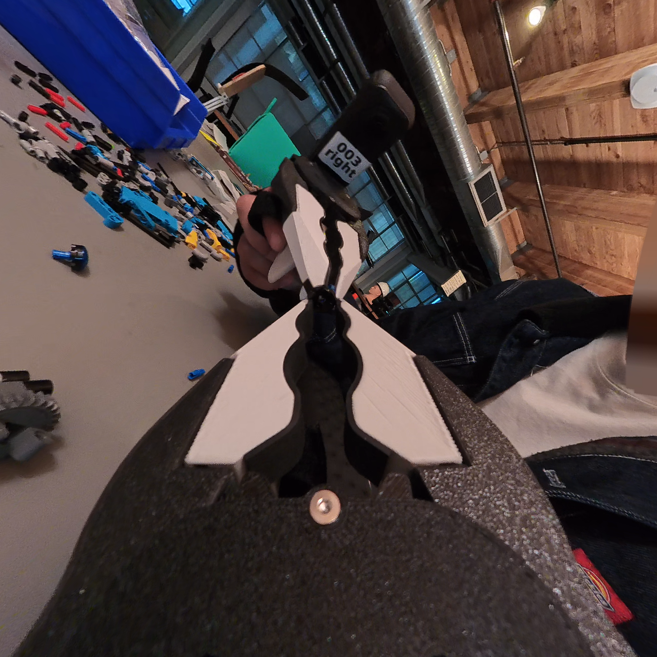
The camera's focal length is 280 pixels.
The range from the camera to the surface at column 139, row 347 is 7 inches.
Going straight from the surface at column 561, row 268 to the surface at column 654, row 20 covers 104 inches.
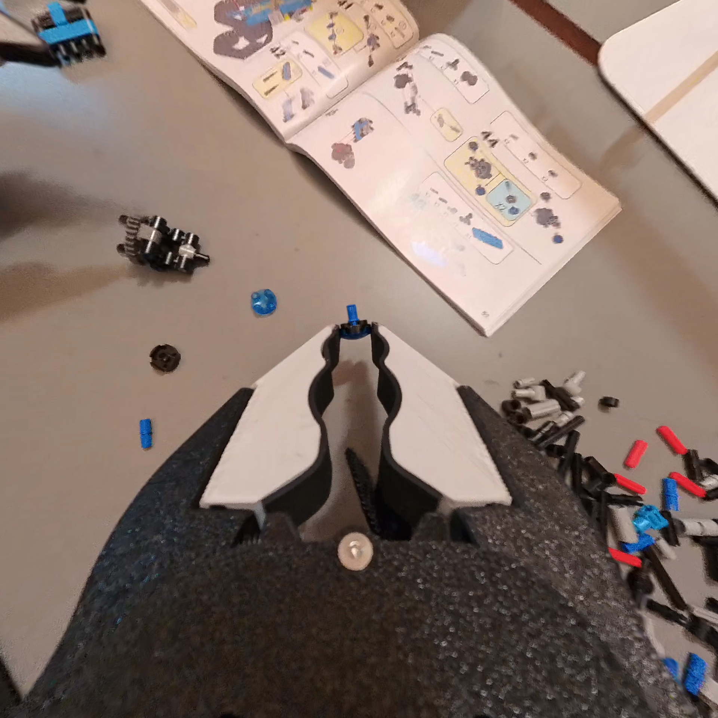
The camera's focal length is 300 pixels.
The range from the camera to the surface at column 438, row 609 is 2 inches.
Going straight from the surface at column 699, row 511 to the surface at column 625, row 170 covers 8 inches.
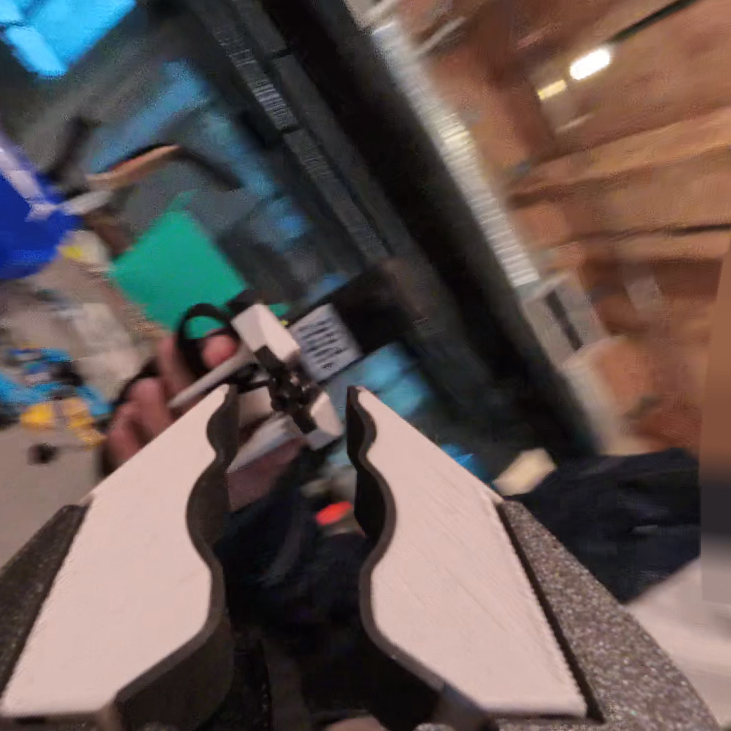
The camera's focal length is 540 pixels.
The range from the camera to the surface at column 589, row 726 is 2 inches.
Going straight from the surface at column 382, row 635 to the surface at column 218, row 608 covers 1 inch.
